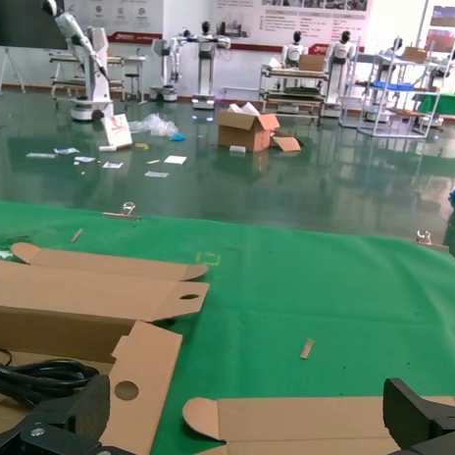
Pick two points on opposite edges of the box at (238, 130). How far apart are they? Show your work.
Real span ~ 55.2 cm
Edge pixels: (219, 129), (270, 133)
Apparent span = sqrt((270 - 219)**2 + (133 - 129)**2) = 51 px
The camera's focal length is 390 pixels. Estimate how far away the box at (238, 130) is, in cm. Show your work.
Distance from the camera = focal length * real span / apparent span = 390 * 55.2 / 51 = 422.1 cm
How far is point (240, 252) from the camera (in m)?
0.66
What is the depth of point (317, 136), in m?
4.82
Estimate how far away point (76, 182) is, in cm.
302.1
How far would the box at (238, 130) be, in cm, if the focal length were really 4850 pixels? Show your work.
Distance from the camera = focal length * real span / apparent span = 4850 * 55.2 / 51 = 5249.4 cm
